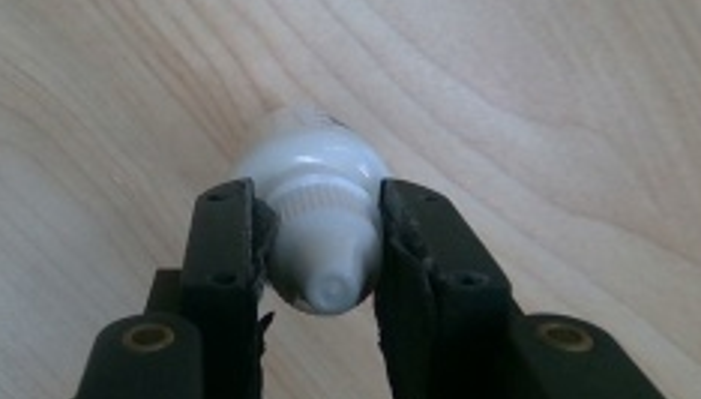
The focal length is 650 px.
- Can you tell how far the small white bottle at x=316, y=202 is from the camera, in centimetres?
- The small white bottle at x=316, y=202 sits about 9.9cm away.
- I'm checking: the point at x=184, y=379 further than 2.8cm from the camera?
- Yes
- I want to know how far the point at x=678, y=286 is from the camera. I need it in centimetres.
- Roughly 21.2cm from the viewpoint.
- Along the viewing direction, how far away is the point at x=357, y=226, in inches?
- Roughly 3.8in.
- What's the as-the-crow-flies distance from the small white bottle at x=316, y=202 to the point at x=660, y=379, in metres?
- Roughly 0.166m.
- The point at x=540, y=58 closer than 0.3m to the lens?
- Yes
